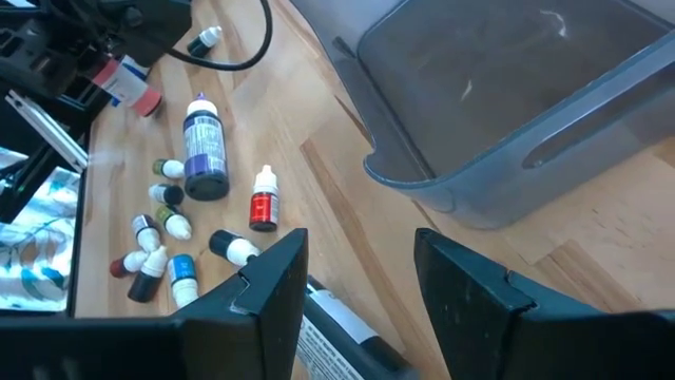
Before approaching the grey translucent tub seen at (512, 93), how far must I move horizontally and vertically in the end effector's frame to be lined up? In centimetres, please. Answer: The sideways and vertical offset from the gripper's axis to the grey translucent tub seen at (512, 93) is 8.1 cm right and 3.9 cm up.
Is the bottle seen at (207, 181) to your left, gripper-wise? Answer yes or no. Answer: Yes.
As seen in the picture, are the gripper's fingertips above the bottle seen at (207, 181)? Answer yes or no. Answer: No.
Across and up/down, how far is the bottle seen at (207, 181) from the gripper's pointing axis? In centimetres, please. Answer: In gripper coordinates, pointing the fingers straight at the bottle seen at (207, 181) calls for a shift of 11.3 cm left and 3.4 cm down.
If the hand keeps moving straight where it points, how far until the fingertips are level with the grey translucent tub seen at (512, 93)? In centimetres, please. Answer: The grey translucent tub seen at (512, 93): 8.8 cm.
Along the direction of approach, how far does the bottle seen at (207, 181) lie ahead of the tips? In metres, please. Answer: 0.159 m.
